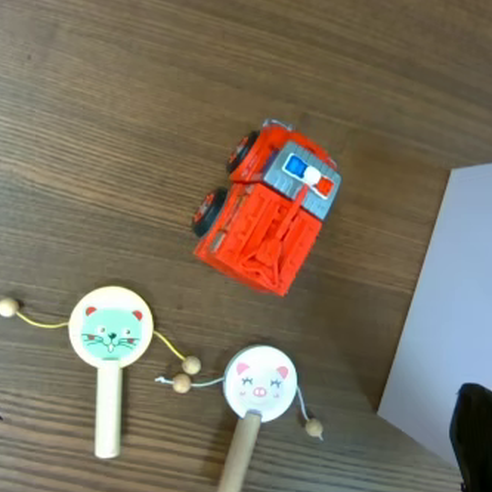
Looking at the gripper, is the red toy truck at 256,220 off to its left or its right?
right
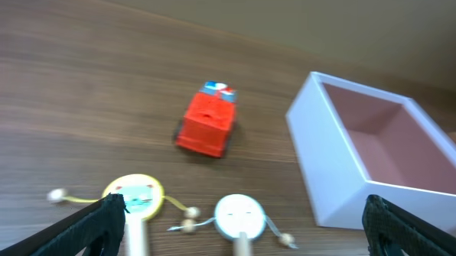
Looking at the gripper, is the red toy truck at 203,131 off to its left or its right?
left
